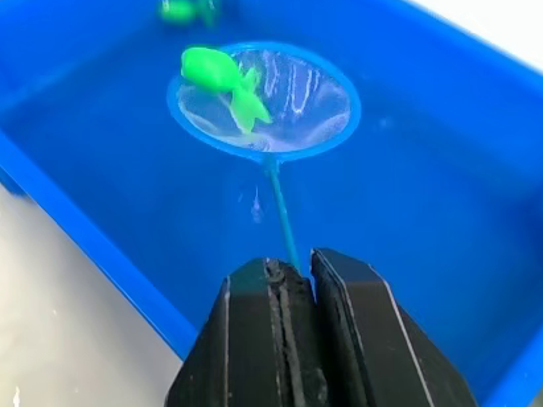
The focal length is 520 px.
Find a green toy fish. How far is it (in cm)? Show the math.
Location: (177, 9)
Endpoints: (160, 5), (217, 5)
Size in pixels = 217 - 160 = 57 px
Real size ≈ 3.7 cm
Depth = focal length × real size / size in pixels = 520 × 3.7 / 57 = 33.8 cm
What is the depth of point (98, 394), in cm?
24.6
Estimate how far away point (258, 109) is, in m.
0.210
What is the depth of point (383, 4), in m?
0.271
